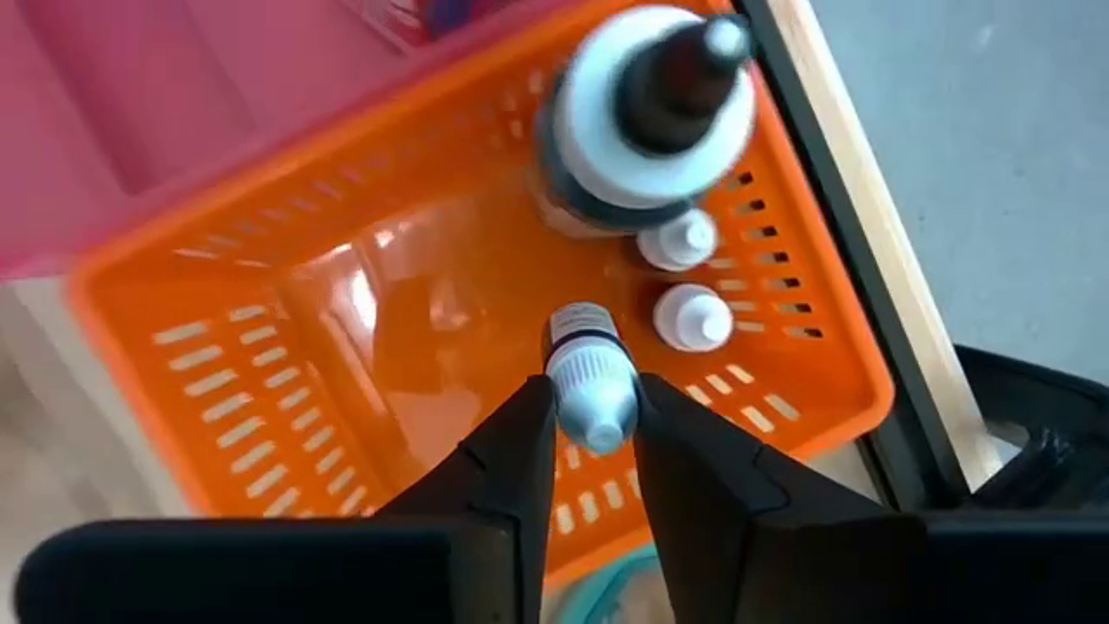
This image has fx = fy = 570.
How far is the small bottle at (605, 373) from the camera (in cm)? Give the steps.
Actual size ≈ 1.5 cm
Endpoints: (556, 388), (633, 366)
Size in the image = √((633 − 556)² + (388 − 366)²) = 80 px
Depth = focal length × actual size ÷ size in the image = 570 × 1.5 ÷ 80 = 10.7 cm
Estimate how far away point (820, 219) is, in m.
0.125
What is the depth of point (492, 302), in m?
0.178
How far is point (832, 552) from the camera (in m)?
0.045
